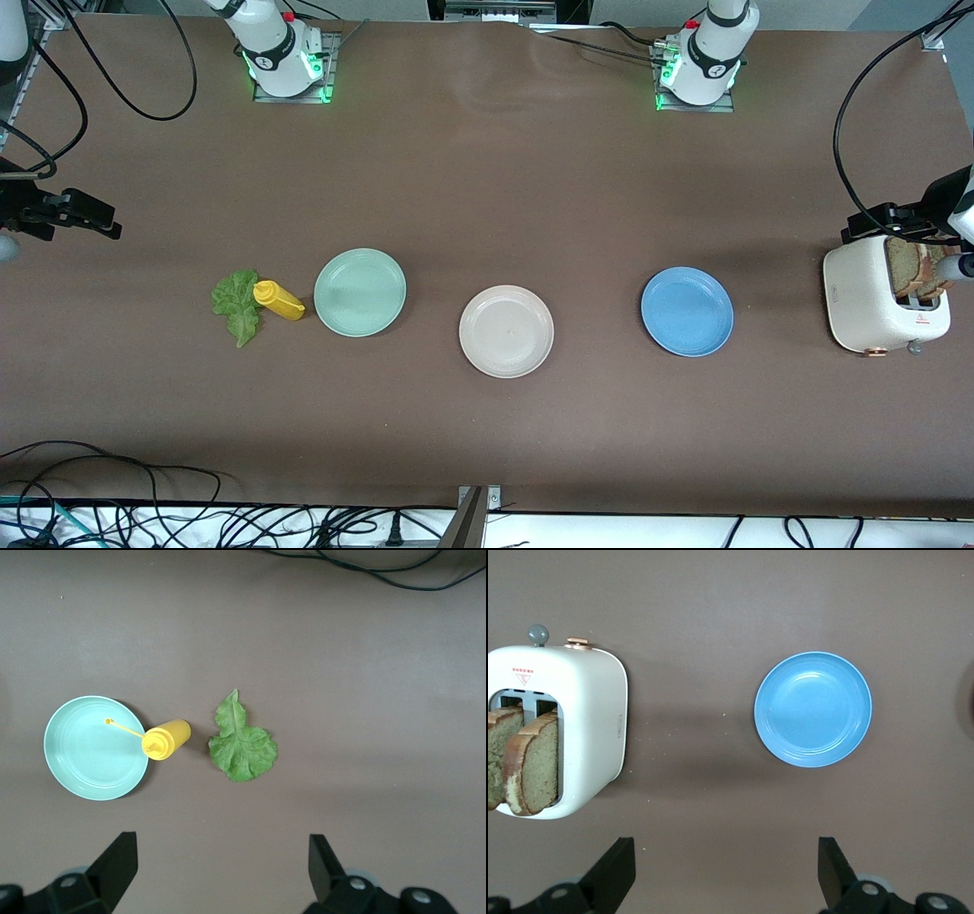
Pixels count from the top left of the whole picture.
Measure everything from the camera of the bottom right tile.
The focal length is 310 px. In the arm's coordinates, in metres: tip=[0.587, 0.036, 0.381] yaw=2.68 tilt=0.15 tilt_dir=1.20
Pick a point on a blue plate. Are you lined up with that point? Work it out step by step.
Blue plate: at (812, 709)
Spot straight below the gripper: (738, 708)
Offset right in the image ≈ 0.129 m
Offset up in the image ≈ -0.005 m
Image right, in the arm's axes = (cos(yaw), sin(yaw)) = (cos(2.68), sin(2.68)) = (-0.895, 0.445)
Image up, in the arm's axes = (-sin(yaw), cos(yaw)) = (-0.445, -0.895)
Move = offset right · image right + offset up · image up = 0.129 · (-0.895, 0.445) + (-0.005) · (-0.445, -0.895) = (-0.113, 0.062) m
New position = tip + move = (0.587, 0.036) + (-0.113, 0.062) = (0.474, 0.098) m
Length of the move = √((-0.113)² + 0.062²) = 0.129 m
Lined up (within 0.02 m)? 0.129 ≥ 0.02, so no
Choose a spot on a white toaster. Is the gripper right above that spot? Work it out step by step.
White toaster: at (592, 729)
Spot straight below the gripper: (738, 708)
Offset right in the image ≈ -0.189 m
Offset up in the image ≈ 0.001 m
Image right, in the arm's axes = (cos(yaw), sin(yaw)) = (cos(2.68), sin(2.68)) = (-0.895, 0.445)
Image up, in the arm's axes = (-sin(yaw), cos(yaw)) = (-0.445, -0.895)
Move = offset right · image right + offset up · image up = -0.189 · (-0.895, 0.445) + 0.001 · (-0.445, -0.895) = (0.169, -0.085) m
New position = tip + move = (0.587, 0.036) + (0.169, -0.085) = (0.756, -0.049) m
Length of the move = √(0.169² + (-0.085)²) = 0.189 m
Lined up (within 0.02 m)? 0.189 ≥ 0.02, so no
